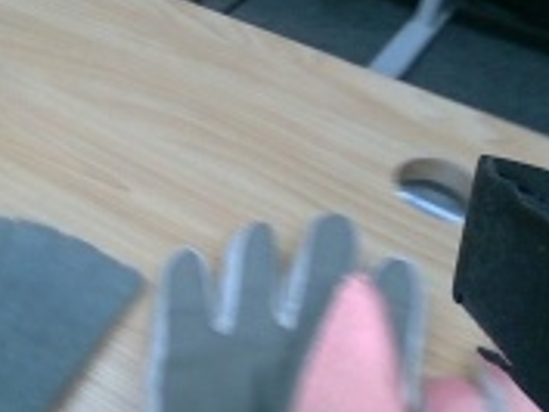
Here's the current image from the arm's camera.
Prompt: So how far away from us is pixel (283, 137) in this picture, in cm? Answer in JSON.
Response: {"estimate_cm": 40.6}

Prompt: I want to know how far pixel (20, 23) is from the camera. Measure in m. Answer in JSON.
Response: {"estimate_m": 0.447}

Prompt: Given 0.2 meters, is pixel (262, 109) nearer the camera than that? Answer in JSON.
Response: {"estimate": false}

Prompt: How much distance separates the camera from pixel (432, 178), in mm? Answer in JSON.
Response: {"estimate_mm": 403}

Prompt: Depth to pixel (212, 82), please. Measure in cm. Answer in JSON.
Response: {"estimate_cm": 43.4}

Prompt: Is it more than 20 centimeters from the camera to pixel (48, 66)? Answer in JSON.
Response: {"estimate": true}

